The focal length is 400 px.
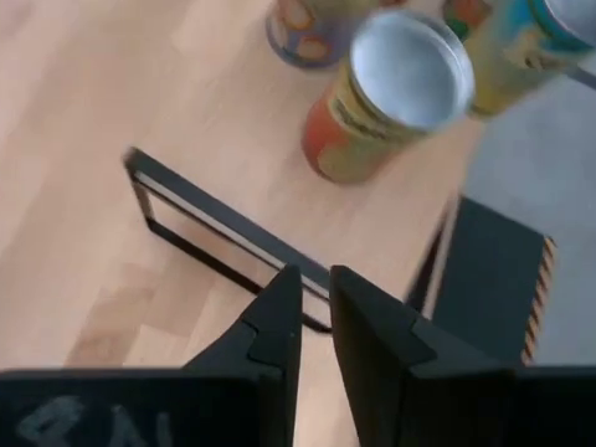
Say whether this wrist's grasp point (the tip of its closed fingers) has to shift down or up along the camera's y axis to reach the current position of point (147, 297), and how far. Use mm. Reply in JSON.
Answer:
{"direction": "down", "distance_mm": 52}

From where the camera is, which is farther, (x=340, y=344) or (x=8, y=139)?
(x=8, y=139)

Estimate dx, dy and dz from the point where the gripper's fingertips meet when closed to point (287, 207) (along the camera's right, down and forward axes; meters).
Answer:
(-0.013, -0.029, 0.164)

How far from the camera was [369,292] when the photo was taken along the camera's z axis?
0.090m

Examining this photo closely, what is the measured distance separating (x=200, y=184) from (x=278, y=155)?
0.058 meters

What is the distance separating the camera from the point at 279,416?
2.37 inches

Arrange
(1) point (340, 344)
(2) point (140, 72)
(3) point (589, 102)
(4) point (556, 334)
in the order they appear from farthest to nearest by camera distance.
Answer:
(3) point (589, 102) → (4) point (556, 334) → (2) point (140, 72) → (1) point (340, 344)

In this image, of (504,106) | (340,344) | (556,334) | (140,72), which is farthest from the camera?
(556,334)

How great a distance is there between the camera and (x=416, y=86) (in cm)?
21.1

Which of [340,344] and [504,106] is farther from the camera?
[504,106]

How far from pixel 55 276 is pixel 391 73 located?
1.101ft

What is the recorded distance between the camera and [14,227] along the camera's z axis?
1.178 feet

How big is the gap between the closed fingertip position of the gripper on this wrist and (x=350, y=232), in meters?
0.176

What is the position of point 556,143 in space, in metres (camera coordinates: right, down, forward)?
(0.999, -0.310, 1.598)

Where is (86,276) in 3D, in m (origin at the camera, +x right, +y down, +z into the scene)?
(-0.198, 0.049, 0.366)

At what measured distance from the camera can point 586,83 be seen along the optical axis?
170.8 centimetres

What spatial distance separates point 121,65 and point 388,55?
323mm

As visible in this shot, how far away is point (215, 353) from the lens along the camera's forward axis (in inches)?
2.45

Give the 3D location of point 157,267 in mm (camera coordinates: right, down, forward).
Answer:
(-137, 43, 384)

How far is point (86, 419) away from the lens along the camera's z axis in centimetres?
3.4

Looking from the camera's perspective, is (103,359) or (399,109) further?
(103,359)

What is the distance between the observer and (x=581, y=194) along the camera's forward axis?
157.4 cm

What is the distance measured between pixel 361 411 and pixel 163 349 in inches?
13.04

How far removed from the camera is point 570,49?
0.246 metres

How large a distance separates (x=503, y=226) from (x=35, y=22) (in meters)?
1.461

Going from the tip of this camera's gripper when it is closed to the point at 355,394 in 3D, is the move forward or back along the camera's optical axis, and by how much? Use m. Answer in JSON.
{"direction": "back", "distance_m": 0.026}

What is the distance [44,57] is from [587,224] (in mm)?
1777
